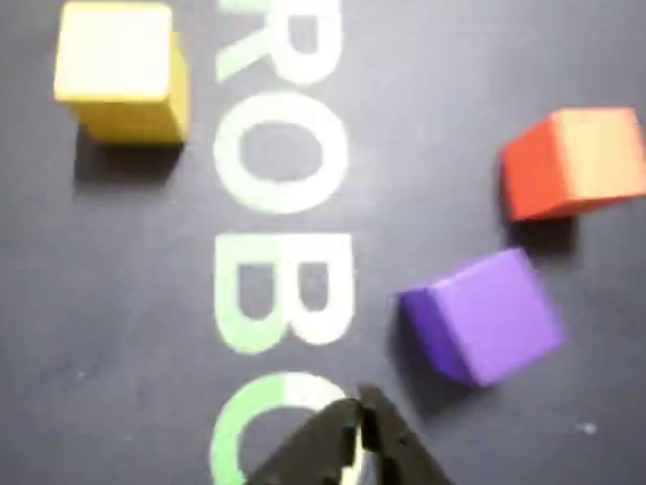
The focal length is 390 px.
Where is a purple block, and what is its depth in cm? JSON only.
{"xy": [487, 314], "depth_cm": 9.6}
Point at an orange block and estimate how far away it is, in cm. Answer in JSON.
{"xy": [575, 162], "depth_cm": 10.5}
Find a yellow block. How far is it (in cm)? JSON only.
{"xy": [117, 70], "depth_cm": 8.6}
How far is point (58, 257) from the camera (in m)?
0.101
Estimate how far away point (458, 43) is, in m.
0.132
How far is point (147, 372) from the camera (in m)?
0.101
